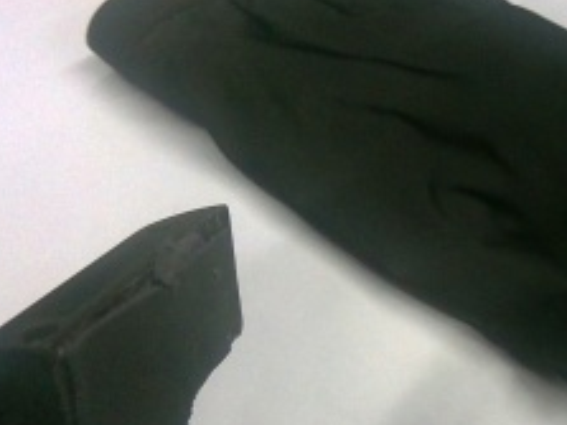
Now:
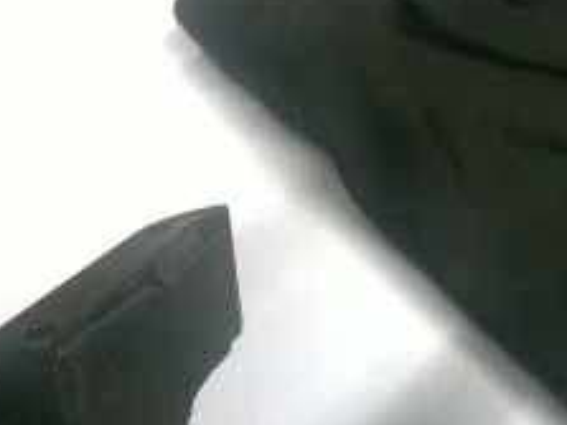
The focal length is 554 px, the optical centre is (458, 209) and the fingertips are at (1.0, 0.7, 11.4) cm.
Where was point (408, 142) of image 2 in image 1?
[260, 112]
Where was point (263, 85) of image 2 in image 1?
[154, 83]
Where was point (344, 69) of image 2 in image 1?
[211, 67]
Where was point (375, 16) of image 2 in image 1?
[233, 30]
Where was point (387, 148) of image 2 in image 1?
[247, 119]
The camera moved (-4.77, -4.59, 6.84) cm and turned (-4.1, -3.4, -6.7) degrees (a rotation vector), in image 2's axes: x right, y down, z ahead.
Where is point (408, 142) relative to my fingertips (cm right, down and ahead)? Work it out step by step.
In image 1: (260, 112)
Lens distortion: small
Corrected for the turn = (260, 112) rotated by (4.1, 3.4, 6.7) degrees = (308, 52)
Shift in x = 308 - 408 = -100 px
Pixels from centre = 308 - 458 = -150 px
Depth = (focal length * move right - pixels from centre * move ahead) / shift = (554 * (-4.77) - (-150) * 6.84) / (-100) = (-2642.58 - (-1026)) / (-100) = -1616.58 / (-100) = 16.2 cm
Right of the camera = (x - centre x) * depth / focal length = (408 - 458) * 16.2 / 554 = -1.5 cm
Down from the camera = (y - centre y) * depth / focal length = (142 - 209) * 16.2 / 554 = -2.0 cm
From the fingertips = (right, down, depth) - fingertips = (-1.5, -2.0, 16.2) - (1.0, 0.7, 11.4) = (-2.5, -2.7, 4.8) cm
Between the fingers? no
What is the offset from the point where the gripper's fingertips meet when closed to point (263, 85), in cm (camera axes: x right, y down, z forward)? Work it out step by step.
In image 1: (154, 83)
Lens distortion: small
Corrected for the turn = (154, 83) rotated by (4.1, 3.4, 6.7) degrees = (208, 12)
Shift in y = 12 - 85 = -73 px
Pixels from centre = 12 - 209 = -197 px
Depth = (focal length * move down - pixels from centre * move ahead) / shift = (554 * (-4.59) - (-197) * 6.84) / (-73) = (-2542.86 - (-1347.48)) / (-73) = -1195.38 / (-73) = 16.4 cm
Right of the camera = (x - centre x) * depth / focal length = (263 - 458) * 16.4 / 554 = -5.8 cm
Down from the camera = (y - centre y) * depth / focal length = (85 - 209) * 16.4 / 554 = -3.7 cm
From the fingertips = (right, down, depth) - fingertips = (-5.8, -3.7, 16.4) - (1.0, 0.7, 11.4) = (-6.8, -4.4, 5.0) cm
Between the fingers? no
